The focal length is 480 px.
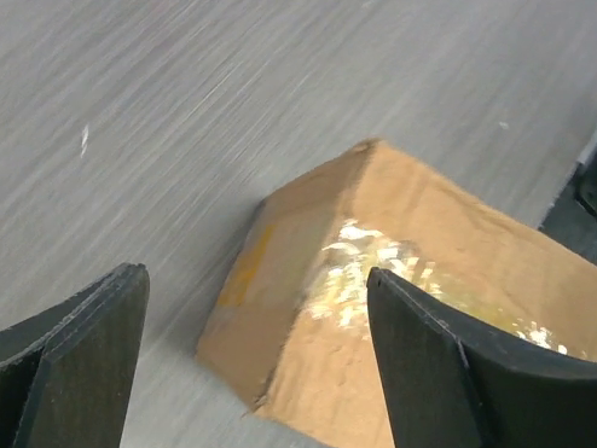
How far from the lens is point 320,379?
0.218 meters

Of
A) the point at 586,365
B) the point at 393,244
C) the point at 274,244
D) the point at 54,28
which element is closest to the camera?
the point at 586,365

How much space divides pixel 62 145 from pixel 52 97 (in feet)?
0.132

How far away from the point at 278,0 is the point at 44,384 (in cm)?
44.1

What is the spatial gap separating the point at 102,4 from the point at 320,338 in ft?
1.114

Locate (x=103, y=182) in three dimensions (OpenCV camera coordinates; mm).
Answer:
(-154, -32, 365)

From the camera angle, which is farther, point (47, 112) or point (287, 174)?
point (287, 174)

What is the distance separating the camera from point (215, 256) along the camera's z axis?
38.8 cm

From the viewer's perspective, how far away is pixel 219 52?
41.7 cm

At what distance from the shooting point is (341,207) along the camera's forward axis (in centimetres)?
24.0

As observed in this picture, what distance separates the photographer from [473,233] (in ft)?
0.870

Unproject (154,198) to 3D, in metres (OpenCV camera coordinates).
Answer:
(-0.117, -0.021, 0.377)

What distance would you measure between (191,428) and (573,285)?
0.281 m

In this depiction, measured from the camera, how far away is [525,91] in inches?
21.16

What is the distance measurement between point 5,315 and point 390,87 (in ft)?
1.288

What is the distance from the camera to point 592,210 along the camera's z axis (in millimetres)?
536

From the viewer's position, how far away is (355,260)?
237mm

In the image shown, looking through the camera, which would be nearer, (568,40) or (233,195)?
(233,195)

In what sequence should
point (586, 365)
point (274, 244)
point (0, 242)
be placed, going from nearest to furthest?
point (586, 365), point (274, 244), point (0, 242)

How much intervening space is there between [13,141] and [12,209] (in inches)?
2.07

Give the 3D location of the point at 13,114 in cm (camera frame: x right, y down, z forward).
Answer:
(-21.9, -8.5, 34.9)

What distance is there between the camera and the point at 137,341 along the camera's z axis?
0.137 meters

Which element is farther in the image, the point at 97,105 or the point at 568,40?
the point at 568,40
